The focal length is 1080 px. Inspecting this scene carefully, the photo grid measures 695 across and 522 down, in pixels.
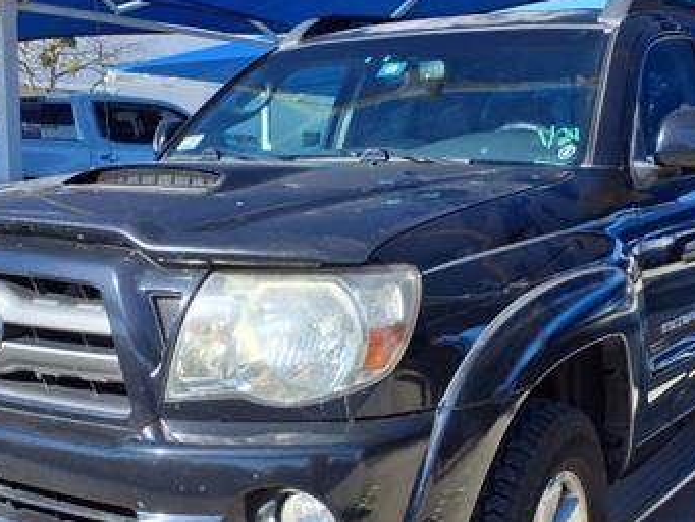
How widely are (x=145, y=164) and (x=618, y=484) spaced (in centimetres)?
172

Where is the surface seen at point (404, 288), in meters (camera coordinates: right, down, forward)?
(0.11, 0.06, 2.17)

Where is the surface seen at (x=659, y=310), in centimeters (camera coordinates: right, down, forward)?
(91, 15, 315)

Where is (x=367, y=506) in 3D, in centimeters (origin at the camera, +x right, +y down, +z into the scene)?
(4, 47, 204)

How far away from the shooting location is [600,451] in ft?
8.95

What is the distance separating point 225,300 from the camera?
217cm

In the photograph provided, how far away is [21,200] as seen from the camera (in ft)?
8.83

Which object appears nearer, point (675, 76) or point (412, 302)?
point (412, 302)

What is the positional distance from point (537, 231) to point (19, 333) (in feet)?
4.07

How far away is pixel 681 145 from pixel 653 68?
57cm

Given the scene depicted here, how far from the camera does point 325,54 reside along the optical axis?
4073 millimetres

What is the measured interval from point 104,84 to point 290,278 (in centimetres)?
2005

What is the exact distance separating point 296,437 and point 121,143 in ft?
34.2

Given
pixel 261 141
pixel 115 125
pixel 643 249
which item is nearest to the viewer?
pixel 643 249

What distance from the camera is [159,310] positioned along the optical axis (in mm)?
2210

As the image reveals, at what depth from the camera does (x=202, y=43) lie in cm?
2439

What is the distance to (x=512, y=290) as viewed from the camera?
2.40m

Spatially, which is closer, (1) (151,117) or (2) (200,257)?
(2) (200,257)

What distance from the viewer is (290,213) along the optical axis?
242cm

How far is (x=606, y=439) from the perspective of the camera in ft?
9.77

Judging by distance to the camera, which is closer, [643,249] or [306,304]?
[306,304]

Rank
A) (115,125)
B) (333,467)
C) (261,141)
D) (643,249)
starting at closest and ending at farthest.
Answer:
(333,467) → (643,249) → (261,141) → (115,125)

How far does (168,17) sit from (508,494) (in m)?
12.2
